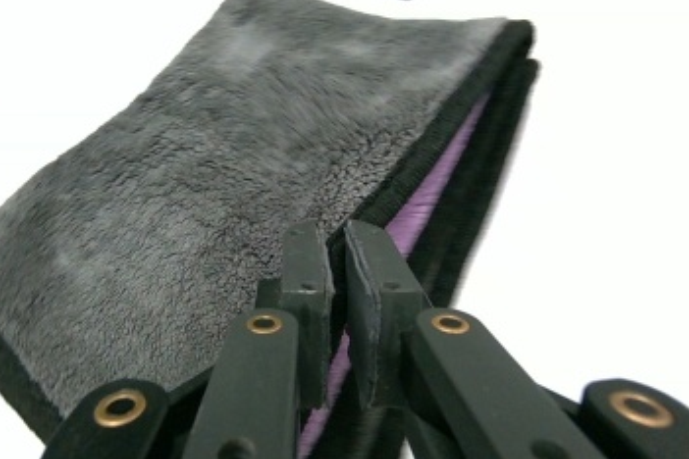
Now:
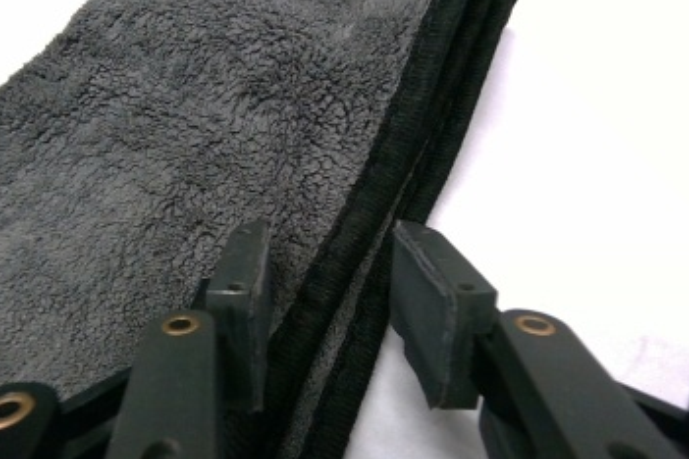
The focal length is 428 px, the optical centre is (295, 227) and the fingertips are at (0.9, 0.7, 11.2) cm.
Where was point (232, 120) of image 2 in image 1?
[280, 173]
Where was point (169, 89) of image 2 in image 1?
[231, 149]
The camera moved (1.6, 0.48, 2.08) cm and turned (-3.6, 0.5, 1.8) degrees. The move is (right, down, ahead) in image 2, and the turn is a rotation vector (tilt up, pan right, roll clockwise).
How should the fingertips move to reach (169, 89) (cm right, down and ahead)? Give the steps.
In image 1: (231, 149)
Lens distortion: small
Without the rotation = (231, 149) rotated by (3.6, -0.5, -1.8) degrees = (223, 123)
Disparity in x = 223 - 169 = 54 px
Pixels from centre = 223 - 295 = -72 px
Depth = (focal length · move right - pixels from centre · move ahead) / disparity = (428 · 1.6 - (-72) · 2.08) / 54 = (684.8 - (-149.76)) / 54 = 834.56 / 54 = 15.5 cm
Right of the camera = (x - centre x) · depth / focal length = (169 - 295) · 15.5 / 428 = -4.6 cm
Down from the camera = (y - centre y) · depth / focal length = (89 - 227) · 15.5 / 428 = -5.0 cm
Offset = (right, down, depth) - fingertips = (-4.6, -5.0, 15.5) - (0.9, 0.7, 11.2) = (-5.5, -5.7, 4.3) cm
Would closing now pinch that exact spot? no
